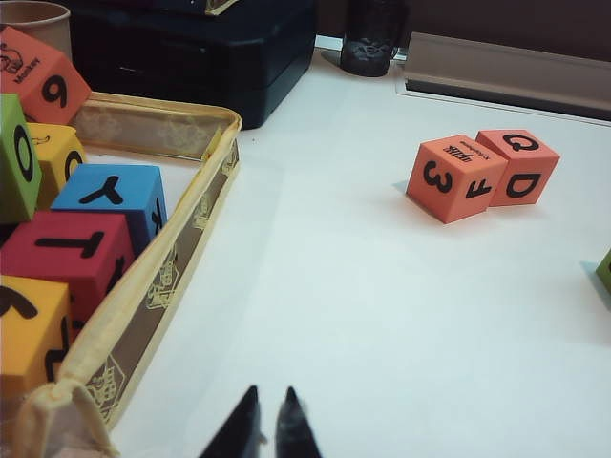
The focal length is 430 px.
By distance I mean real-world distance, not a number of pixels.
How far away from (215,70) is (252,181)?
11.9cm

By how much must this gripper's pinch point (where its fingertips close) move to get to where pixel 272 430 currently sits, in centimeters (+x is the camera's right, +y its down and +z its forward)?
(-1.0, 5.8, 11.3)

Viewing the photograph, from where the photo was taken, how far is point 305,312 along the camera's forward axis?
0.878 feet

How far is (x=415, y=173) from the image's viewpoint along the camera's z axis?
37.4cm

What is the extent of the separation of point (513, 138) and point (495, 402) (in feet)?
0.80

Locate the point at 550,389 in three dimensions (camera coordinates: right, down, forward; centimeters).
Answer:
(13.2, 8.9, 24.3)

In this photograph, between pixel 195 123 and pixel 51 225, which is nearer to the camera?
pixel 51 225

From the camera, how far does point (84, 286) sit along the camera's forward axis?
207 millimetres

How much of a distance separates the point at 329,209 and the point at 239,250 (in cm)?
8.9

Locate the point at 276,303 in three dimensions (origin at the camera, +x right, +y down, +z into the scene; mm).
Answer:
(-23, 46, 270)

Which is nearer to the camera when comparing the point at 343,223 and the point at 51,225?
the point at 51,225

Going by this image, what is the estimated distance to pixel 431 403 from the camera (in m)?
0.23

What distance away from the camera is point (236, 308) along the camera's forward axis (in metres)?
0.26

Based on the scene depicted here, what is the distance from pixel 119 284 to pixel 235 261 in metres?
0.10

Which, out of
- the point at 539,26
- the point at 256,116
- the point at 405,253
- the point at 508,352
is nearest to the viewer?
the point at 508,352

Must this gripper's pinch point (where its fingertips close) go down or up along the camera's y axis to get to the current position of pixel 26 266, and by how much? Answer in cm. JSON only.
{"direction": "up", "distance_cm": 2.1}

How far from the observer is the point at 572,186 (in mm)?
436

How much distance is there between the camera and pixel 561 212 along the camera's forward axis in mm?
395

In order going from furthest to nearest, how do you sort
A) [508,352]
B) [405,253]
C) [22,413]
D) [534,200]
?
[534,200], [405,253], [508,352], [22,413]

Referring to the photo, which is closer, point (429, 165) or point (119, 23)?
point (429, 165)

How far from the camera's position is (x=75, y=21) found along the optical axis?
0.41 metres

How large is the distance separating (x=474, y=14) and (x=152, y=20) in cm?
47.1

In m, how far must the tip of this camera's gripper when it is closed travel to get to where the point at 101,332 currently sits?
0.12

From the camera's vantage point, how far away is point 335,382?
23.2 cm

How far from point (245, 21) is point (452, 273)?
326 mm

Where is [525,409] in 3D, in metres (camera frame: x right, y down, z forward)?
(0.113, 0.096, 0.231)

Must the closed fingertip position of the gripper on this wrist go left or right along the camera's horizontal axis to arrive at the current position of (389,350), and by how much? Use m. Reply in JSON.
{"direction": "right", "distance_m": 0.054}
